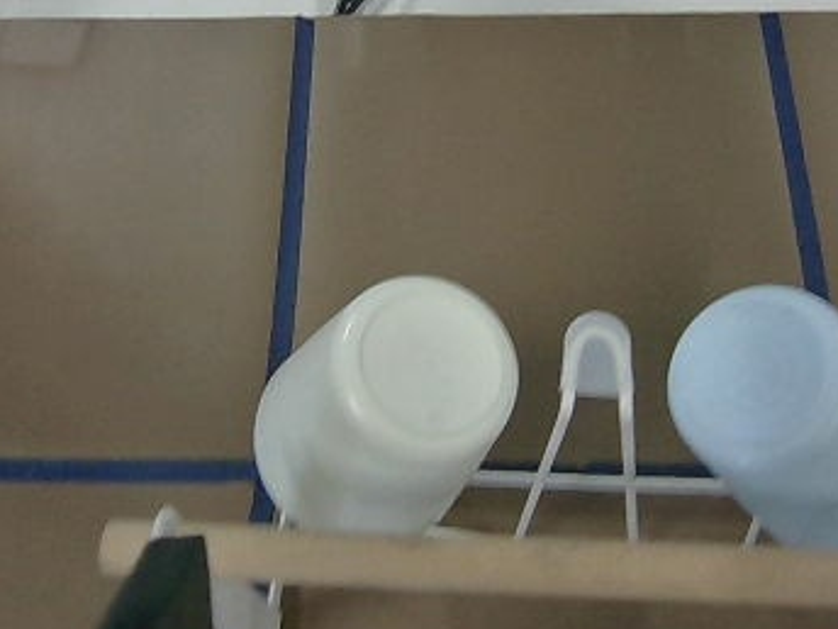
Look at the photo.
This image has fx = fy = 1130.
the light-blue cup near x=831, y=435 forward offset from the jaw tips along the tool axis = 16.4 centimeters
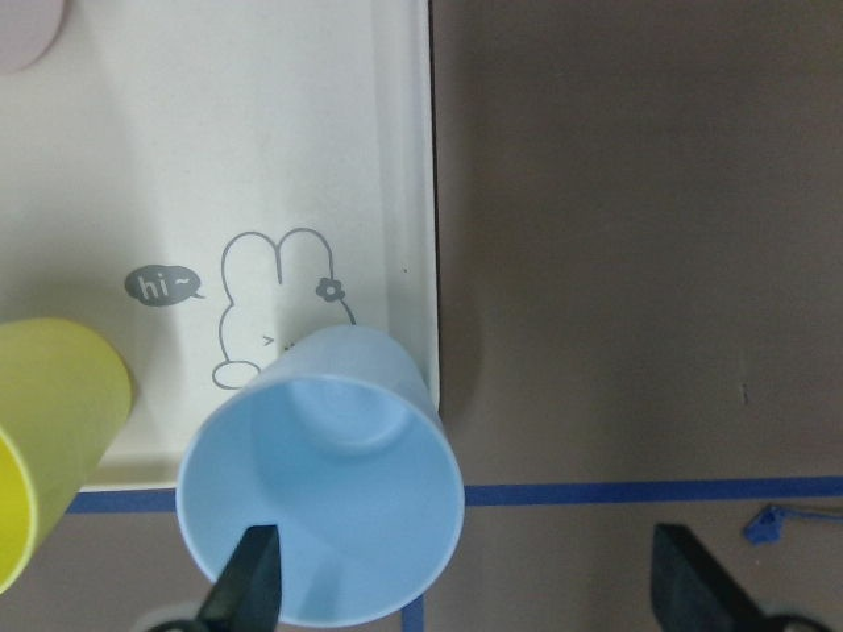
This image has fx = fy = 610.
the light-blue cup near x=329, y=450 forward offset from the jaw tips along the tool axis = 8.3 centimeters
